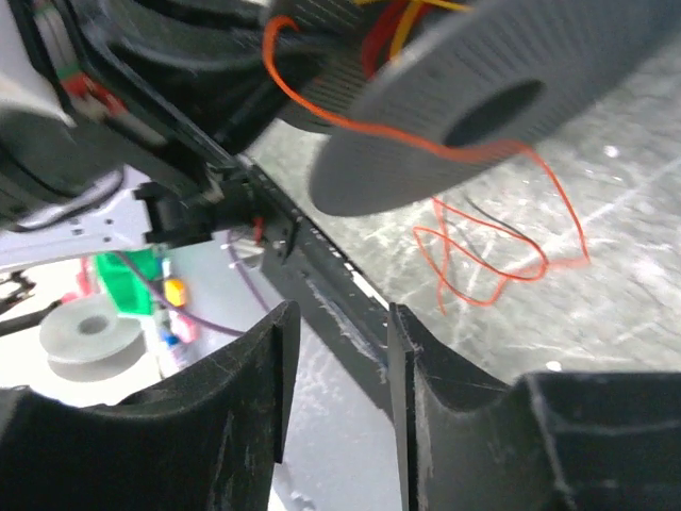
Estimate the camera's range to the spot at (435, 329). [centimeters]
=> 42.3 centimeters
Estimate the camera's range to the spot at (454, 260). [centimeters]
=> 38.9 centimeters
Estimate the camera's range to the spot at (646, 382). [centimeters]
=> 3.3 centimeters
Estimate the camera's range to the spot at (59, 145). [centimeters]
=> 17.2 centimeters
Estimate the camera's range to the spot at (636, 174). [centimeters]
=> 27.0 centimeters
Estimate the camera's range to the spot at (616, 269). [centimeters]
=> 29.1 centimeters
